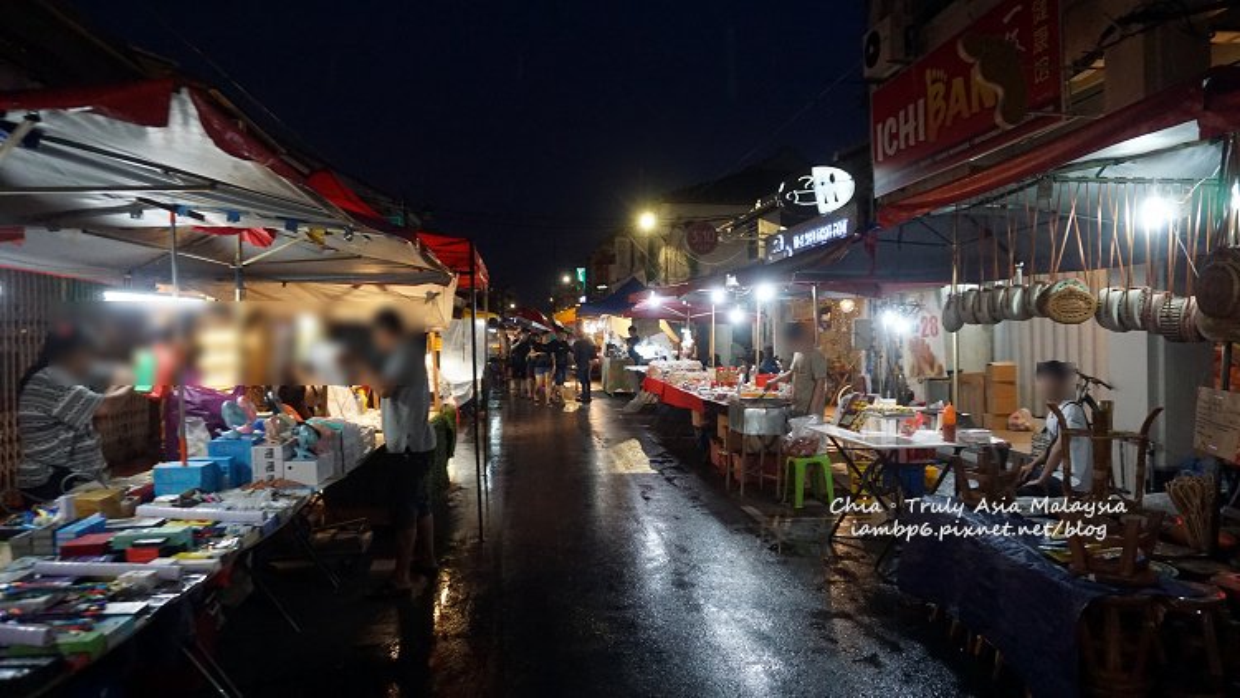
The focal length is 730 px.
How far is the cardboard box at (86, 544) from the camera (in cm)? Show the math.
Endpoints: (59, 548), (110, 543)
Actual size ~ 26.0 cm
Apparent size = sqrt((110 - 59)**2 + (548 - 543)**2) = 51 px
Depth = focal length * actual size / apparent size = 730 * 26.0 / 51 = 372.2 cm
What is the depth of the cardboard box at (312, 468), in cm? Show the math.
Endpoints: (283, 476), (335, 468)
Actual size ~ 38.3 cm
Apparent size = sqrt((335 - 283)**2 + (476 - 468)**2) = 53 px
Depth = focal length * actual size / apparent size = 730 * 38.3 / 53 = 527.5 cm
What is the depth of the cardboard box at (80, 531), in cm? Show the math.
Endpoints: (54, 538), (107, 519)
Actual size ~ 29.8 cm
Apparent size = sqrt((107 - 54)**2 + (538 - 519)**2) = 56 px
Depth = focal length * actual size / apparent size = 730 * 29.8 / 56 = 388.5 cm
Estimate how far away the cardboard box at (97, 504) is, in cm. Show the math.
Endpoints: (72, 503), (121, 503)
Actual size ~ 29.1 cm
Apparent size = 121 - 72 = 49 px
Depth = focal length * actual size / apparent size = 730 * 29.1 / 49 = 433.5 cm
